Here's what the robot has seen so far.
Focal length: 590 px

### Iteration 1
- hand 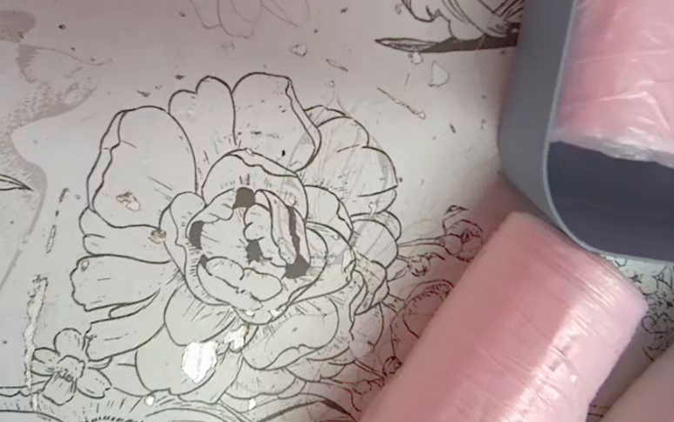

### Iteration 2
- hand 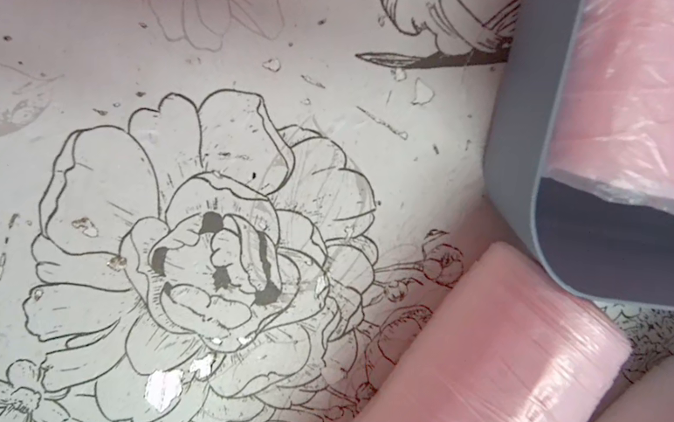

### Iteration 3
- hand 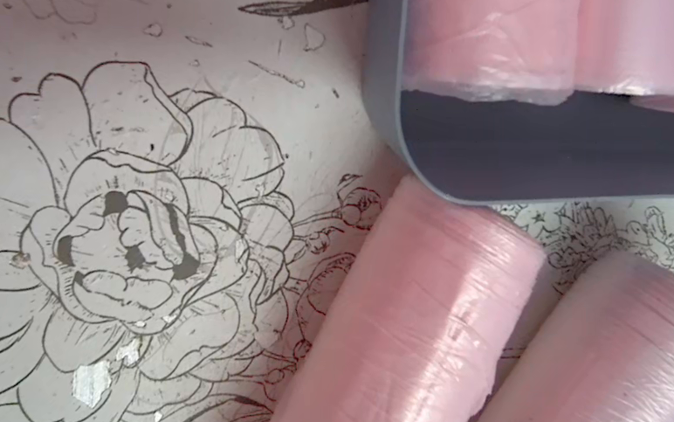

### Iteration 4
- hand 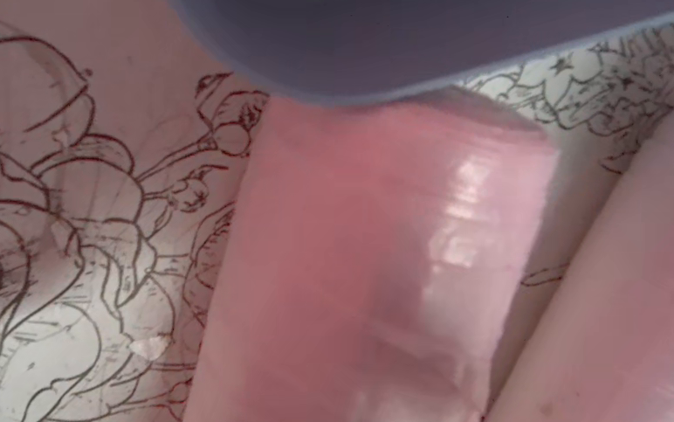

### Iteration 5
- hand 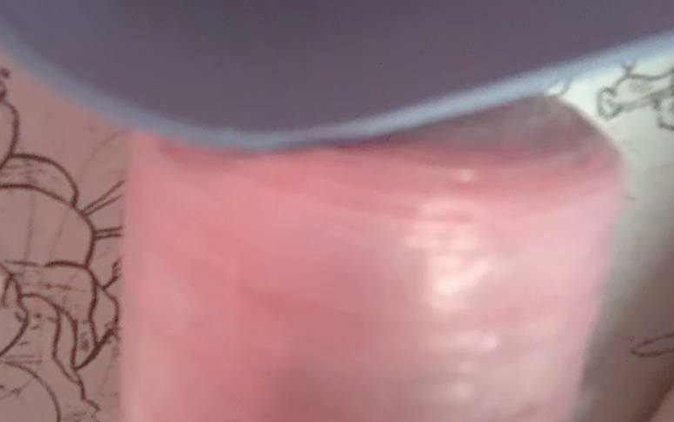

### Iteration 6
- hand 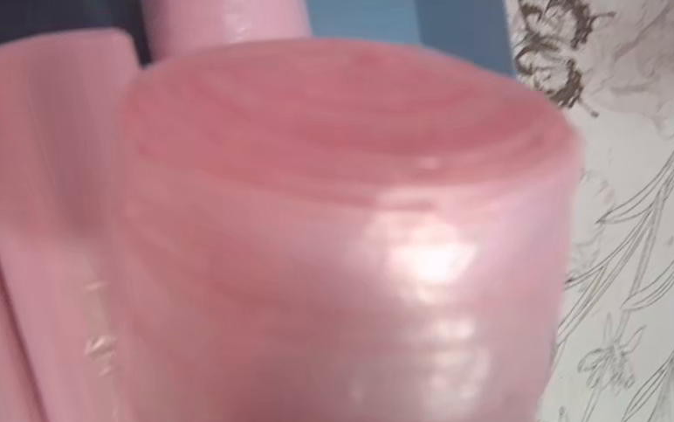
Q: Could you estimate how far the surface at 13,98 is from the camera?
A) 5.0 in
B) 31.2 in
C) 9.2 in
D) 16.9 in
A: A
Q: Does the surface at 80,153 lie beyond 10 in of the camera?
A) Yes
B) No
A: B
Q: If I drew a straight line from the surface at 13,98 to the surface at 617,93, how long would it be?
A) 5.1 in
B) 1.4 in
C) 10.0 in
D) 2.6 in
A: C
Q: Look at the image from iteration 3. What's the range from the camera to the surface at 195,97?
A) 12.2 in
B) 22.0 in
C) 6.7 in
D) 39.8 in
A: C
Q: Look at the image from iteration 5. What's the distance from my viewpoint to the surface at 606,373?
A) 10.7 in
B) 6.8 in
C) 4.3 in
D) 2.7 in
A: C
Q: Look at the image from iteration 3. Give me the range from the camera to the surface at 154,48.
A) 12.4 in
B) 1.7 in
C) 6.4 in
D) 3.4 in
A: C
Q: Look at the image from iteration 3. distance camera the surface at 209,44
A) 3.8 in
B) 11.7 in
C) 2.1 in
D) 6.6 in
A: D
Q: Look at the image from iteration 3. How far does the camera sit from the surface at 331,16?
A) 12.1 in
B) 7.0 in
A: B
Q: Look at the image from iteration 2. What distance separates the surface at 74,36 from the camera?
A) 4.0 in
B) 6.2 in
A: B
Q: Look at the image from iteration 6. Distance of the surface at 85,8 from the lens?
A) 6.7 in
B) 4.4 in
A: A
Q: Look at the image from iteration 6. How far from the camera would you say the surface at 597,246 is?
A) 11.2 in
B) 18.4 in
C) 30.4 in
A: A
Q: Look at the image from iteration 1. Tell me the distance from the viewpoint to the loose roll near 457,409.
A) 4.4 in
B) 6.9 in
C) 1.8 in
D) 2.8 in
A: B
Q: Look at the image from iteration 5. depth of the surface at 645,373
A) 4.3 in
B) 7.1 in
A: A
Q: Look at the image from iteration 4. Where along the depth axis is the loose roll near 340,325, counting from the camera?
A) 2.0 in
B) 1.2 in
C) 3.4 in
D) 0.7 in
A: C
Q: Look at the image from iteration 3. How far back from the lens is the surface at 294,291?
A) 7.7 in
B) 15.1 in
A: A
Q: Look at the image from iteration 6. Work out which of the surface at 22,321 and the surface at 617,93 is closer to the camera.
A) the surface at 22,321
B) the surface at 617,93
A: A
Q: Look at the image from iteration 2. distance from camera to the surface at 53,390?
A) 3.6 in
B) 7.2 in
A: B
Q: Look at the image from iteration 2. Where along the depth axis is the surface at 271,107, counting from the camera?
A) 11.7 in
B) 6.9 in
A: B
